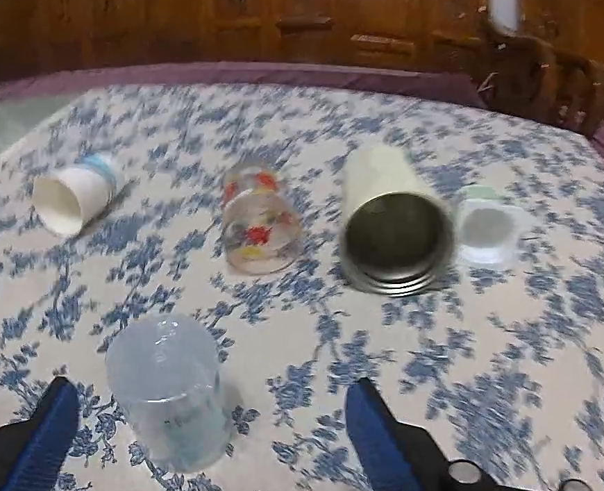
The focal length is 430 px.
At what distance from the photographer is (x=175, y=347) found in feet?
0.636

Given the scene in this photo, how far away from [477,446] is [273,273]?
20.9cm

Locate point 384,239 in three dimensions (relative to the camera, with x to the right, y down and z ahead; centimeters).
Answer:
(6.8, -0.5, 34.4)

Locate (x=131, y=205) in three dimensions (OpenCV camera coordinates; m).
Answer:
(-0.182, -0.045, 0.434)

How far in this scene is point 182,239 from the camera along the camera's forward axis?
38.7 cm

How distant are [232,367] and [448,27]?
4.252 ft

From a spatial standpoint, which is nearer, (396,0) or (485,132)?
(485,132)

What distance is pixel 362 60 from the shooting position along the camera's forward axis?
1.271 meters

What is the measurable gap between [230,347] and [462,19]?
1307mm

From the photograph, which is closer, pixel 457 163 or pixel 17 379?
pixel 17 379

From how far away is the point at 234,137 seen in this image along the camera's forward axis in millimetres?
565

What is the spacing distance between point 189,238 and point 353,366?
197mm

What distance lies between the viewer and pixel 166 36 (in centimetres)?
133.2

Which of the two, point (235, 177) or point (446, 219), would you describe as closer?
point (446, 219)

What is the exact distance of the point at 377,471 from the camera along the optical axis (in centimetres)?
8.8

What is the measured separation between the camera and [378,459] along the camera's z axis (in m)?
0.090

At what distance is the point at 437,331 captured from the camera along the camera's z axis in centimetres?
31.0

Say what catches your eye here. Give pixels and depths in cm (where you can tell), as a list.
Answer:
- blue-flowered tablecloth (527, 363): 28.7 cm
- clear plastic cup (170, 394)
- small white lid (486, 231): 35.5 cm
